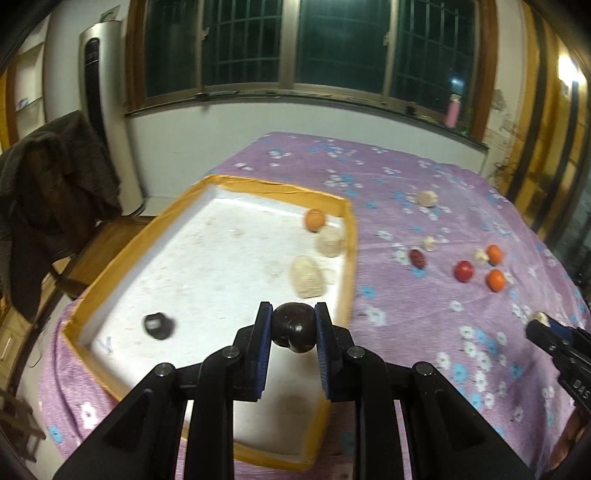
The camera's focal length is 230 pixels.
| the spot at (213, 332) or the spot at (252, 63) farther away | the spot at (252, 63) |
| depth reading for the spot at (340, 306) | 8.0 inches |
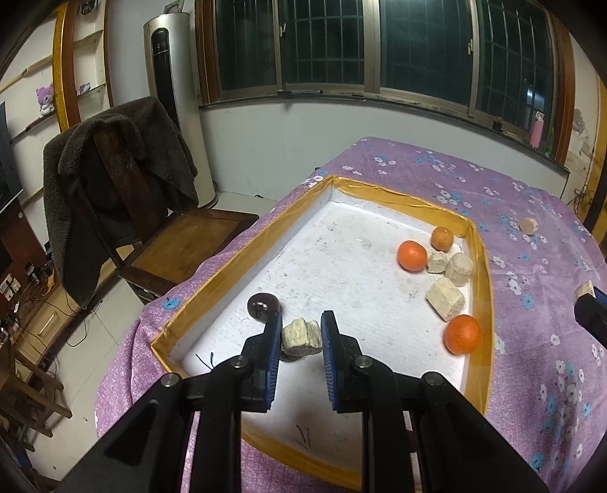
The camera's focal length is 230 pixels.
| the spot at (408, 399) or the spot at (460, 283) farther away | the spot at (460, 283) |
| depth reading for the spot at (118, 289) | 46.4 inches |
